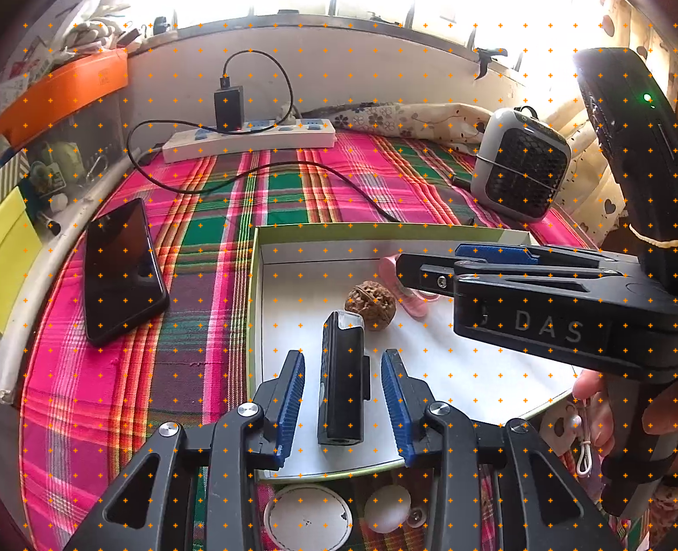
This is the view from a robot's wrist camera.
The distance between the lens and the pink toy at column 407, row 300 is 17.9 cm.
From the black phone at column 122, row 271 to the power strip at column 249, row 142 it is 24.8 cm.
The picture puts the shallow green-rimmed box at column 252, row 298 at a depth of 13.6 cm.
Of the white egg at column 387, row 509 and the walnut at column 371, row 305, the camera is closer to the white egg.
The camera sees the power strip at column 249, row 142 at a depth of 32.8 cm.
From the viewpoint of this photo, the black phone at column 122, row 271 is 16.3 cm away.
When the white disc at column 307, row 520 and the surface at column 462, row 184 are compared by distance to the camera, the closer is the white disc at column 307, row 520.
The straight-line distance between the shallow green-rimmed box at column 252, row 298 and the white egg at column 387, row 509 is 12.1 cm.
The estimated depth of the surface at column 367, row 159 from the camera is 34.5 cm.
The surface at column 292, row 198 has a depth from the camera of 25.4 cm.
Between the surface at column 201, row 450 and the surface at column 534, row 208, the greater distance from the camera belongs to the surface at column 534, row 208.
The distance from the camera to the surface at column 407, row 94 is 42.1 cm.
